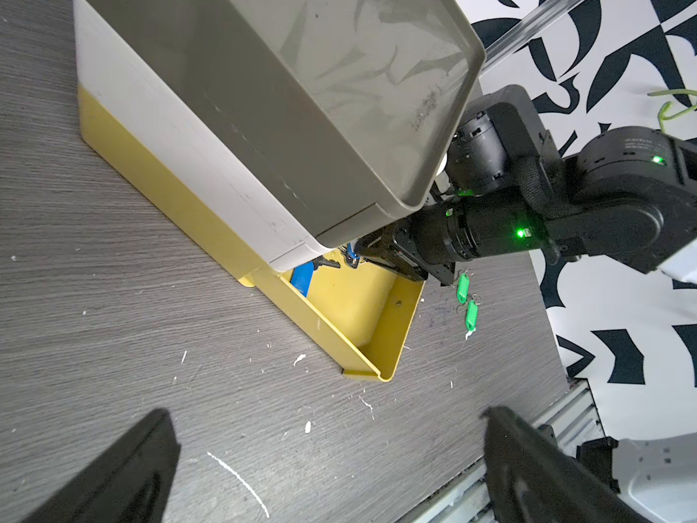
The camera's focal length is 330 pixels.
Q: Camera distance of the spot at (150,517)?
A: approximately 8.7 centimeters
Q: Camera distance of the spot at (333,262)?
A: approximately 39.2 centimeters
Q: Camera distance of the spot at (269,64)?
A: approximately 13.3 centimeters
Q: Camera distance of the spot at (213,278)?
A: approximately 30.4 centimeters
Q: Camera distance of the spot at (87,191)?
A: approximately 25.2 centimeters
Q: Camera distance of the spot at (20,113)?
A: approximately 23.3 centimeters
